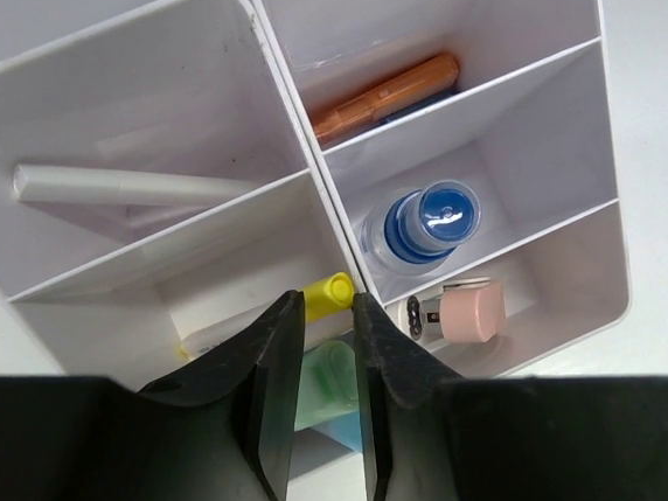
camera-nearest of the spot at (343, 437) and the spot at (371, 81): spot at (343, 437)
more remote of the spot at (453, 202) and the spot at (111, 270): spot at (111, 270)
viewer distance to the spot at (580, 77) (millimeters): 148
range to the spot at (125, 153) (millimeters): 176
sensor-to-spot at (300, 437) distance (millimeters): 186
